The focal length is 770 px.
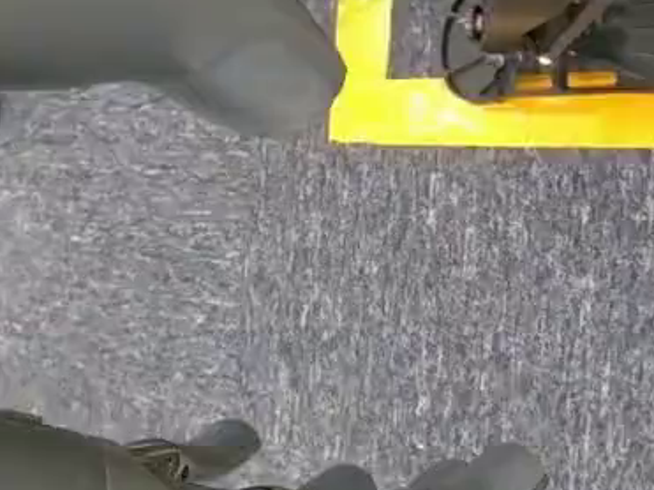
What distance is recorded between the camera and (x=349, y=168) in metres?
0.791

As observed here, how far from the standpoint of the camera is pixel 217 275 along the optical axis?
89.2cm

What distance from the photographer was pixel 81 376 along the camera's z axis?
102.5 centimetres

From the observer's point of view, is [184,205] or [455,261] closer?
[455,261]

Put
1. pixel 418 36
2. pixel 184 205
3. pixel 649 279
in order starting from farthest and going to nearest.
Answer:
pixel 184 205, pixel 418 36, pixel 649 279

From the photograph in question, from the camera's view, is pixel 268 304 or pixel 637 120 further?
pixel 268 304

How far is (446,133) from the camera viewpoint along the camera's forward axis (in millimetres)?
730

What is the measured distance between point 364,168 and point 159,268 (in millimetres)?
313

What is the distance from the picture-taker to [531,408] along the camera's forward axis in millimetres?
678

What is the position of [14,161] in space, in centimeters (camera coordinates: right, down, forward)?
(-44.6, -11.9, 110.3)

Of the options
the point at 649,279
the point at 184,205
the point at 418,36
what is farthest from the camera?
the point at 184,205

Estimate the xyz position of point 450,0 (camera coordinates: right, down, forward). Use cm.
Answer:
(11.7, -23.1, 73.3)

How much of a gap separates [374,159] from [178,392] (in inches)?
15.02

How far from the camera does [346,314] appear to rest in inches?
31.15

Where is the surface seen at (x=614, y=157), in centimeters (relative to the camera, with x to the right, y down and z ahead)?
(24.1, -7.3, 64.0)

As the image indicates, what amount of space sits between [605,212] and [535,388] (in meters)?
0.168

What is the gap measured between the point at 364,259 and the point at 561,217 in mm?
206

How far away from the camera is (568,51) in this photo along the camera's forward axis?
2.092ft

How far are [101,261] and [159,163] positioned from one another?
0.537 feet

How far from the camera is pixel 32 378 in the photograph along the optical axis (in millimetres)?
1086

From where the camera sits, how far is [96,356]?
1011mm

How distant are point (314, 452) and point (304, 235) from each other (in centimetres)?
23.4
